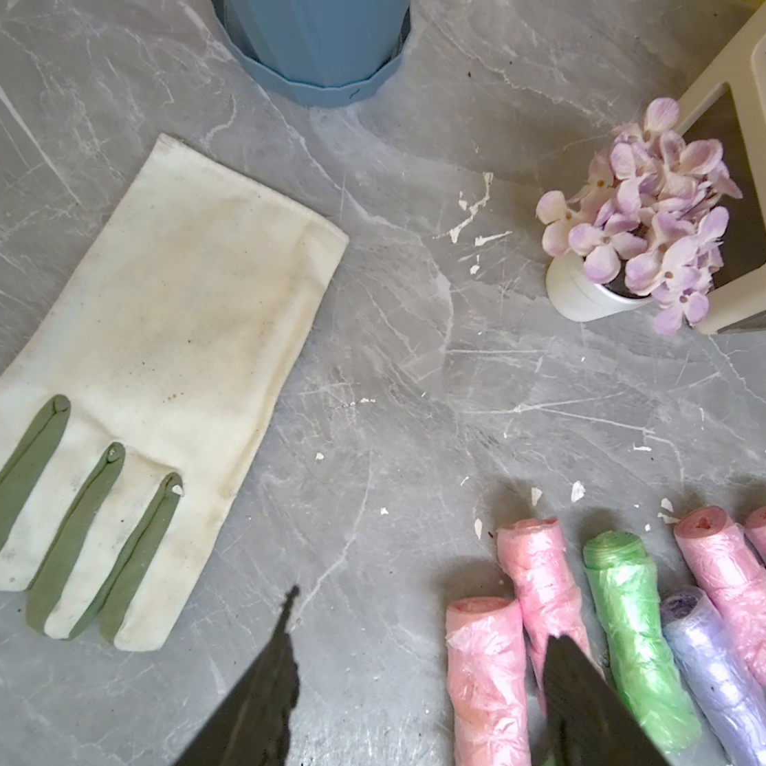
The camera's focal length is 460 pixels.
Question: Which half of the photo, left or right, would you crop off to keep the purple roll @ 724,685?
Answer: Left.

Question: Suppose the purple roll @ 724,685 is moved to where the glove @ 86,476 now sits. Which way does it go in the image, left or right?
Answer: Left.

Question: In a top-to-bottom list of what's in the photo, would the glove @ 86,476 be placed after the purple roll @ 724,685?
Answer: No.

